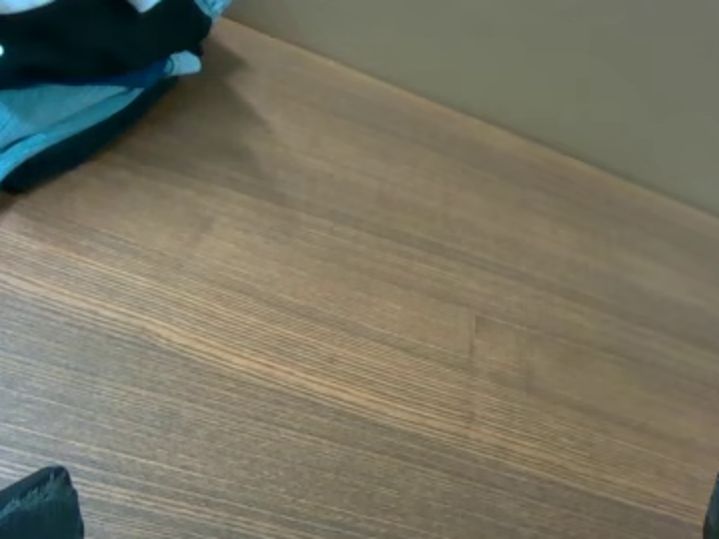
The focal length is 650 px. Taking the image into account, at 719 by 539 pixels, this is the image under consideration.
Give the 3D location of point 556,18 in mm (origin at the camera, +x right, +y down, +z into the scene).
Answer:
(168, -214, 542)

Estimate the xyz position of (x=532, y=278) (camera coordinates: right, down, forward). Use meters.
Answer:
(0.118, 0.006, 0.437)

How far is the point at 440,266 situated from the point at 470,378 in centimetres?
9.0

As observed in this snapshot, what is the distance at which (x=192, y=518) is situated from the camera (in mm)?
247

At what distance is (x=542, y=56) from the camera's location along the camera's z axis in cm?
56.3

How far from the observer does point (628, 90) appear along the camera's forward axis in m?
0.567

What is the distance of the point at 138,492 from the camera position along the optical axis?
24.8cm

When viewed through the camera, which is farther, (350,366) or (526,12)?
(526,12)

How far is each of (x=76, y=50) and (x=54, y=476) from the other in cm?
30.2

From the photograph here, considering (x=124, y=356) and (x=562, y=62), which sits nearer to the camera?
(x=124, y=356)

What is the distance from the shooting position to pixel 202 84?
48.6cm

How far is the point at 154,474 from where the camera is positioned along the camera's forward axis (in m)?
0.255

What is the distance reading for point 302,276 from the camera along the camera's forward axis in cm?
36.6

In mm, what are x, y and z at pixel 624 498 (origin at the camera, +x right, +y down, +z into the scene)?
(134, 116, 319)

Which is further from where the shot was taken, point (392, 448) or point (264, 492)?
point (392, 448)

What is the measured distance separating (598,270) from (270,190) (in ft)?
0.808

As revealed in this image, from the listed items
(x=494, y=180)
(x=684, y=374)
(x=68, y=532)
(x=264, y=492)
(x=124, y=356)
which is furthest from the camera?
(x=494, y=180)

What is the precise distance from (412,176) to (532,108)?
7.11 inches

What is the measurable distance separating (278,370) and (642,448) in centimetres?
20.5

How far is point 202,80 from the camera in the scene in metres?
0.491

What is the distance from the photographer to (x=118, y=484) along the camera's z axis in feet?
0.815

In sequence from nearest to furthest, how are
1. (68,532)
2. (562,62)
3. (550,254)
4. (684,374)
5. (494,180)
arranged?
(68,532), (684,374), (550,254), (494,180), (562,62)

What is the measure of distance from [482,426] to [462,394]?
20mm
